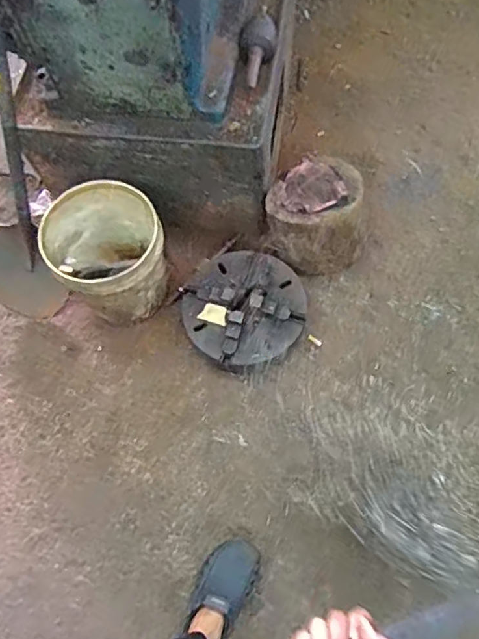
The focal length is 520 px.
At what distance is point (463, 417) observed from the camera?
1.35m

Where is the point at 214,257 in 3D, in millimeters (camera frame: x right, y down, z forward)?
(-73, -185, 1559)

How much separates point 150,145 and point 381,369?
835 millimetres

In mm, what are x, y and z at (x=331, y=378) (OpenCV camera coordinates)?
(251, 162, 1421)

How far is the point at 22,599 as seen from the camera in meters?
1.26

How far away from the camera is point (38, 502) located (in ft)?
4.40

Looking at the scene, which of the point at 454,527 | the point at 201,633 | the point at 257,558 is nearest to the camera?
the point at 454,527

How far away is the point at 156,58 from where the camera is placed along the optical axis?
113.8 cm

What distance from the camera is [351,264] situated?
155.0cm

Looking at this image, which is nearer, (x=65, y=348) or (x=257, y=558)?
(x=257, y=558)

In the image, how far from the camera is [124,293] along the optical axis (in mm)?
1333

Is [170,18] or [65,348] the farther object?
[65,348]

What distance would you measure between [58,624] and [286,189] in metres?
1.21

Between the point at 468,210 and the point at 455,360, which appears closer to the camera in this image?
the point at 455,360

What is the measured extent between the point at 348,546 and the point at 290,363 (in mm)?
482

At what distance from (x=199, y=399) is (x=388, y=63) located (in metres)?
1.38

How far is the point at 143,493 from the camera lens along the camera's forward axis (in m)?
1.34

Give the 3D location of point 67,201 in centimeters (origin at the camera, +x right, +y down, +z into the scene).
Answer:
(-43.1, -29.6, 132.9)

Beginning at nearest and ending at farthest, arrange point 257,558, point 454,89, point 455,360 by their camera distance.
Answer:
1. point 257,558
2. point 455,360
3. point 454,89

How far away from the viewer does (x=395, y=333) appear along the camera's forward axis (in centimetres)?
145.1

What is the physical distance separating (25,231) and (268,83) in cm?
77.2

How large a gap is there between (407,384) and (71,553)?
3.163 feet

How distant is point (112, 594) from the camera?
49.39 inches
